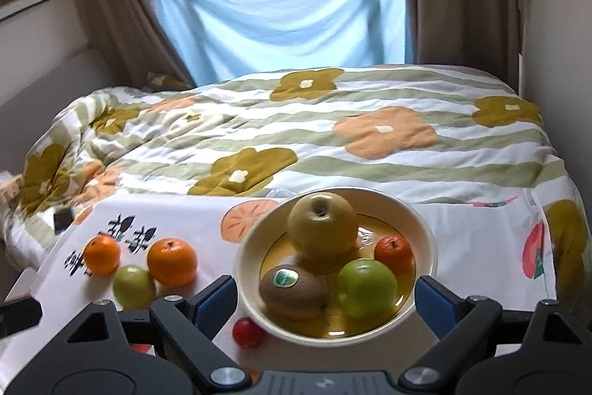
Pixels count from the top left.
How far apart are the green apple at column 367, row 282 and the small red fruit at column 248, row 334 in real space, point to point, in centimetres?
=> 11.6 centimetres
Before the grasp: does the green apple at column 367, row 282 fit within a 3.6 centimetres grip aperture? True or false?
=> False
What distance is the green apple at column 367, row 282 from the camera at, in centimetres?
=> 26.5 centimetres
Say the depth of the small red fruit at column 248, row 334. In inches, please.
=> 10.8 inches
